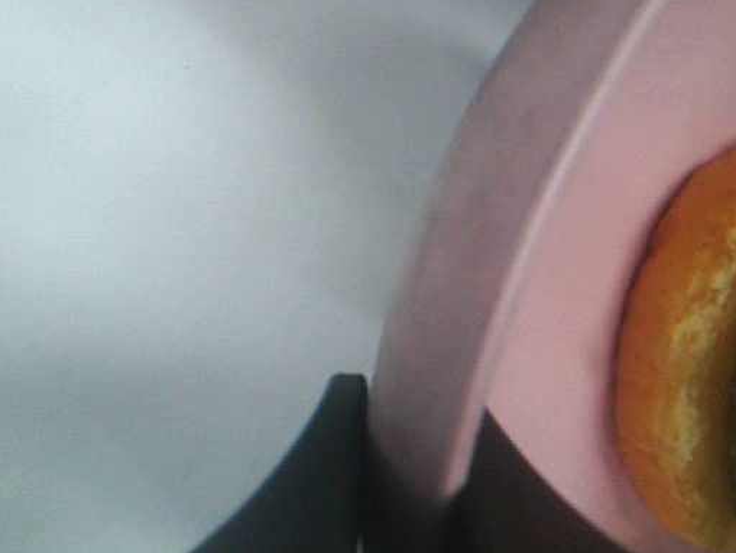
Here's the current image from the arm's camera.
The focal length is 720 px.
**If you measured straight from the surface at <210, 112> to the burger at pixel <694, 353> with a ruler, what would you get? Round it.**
About 6 inches.

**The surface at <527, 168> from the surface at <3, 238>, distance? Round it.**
About 7 inches.

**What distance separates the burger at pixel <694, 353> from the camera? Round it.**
About 5 inches.

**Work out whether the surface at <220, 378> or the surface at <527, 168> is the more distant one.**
The surface at <220, 378>.

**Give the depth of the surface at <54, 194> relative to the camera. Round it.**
About 8 inches.

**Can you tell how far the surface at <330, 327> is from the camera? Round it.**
About 11 inches.

